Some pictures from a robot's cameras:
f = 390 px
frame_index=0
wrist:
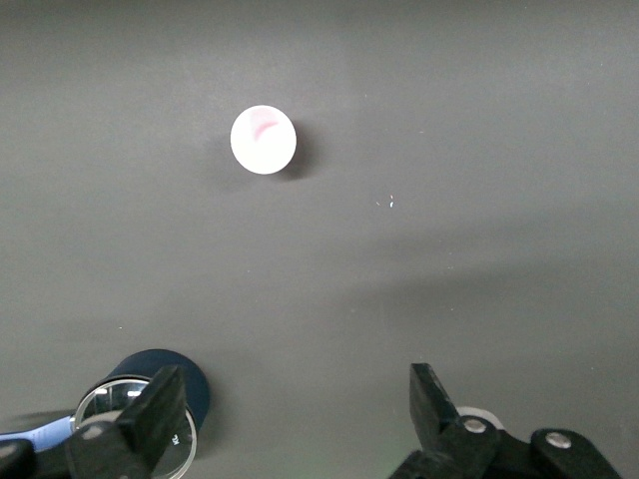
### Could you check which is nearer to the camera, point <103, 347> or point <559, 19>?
point <559, 19>

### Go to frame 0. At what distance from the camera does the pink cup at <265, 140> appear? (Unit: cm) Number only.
48.7

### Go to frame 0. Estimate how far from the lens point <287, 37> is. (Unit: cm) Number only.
49.2

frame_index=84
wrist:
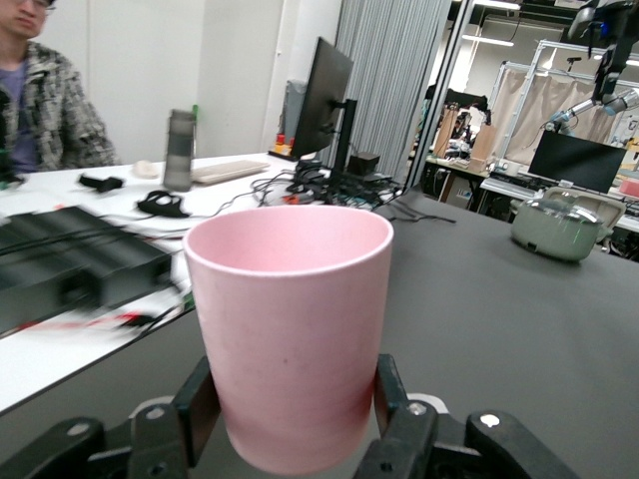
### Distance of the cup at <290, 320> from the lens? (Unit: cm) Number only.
10.2

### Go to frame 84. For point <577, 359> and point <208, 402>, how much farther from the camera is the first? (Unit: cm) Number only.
51.7

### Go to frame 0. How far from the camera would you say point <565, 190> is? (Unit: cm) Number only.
52.8

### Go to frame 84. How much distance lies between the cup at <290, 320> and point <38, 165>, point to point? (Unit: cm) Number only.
156.7

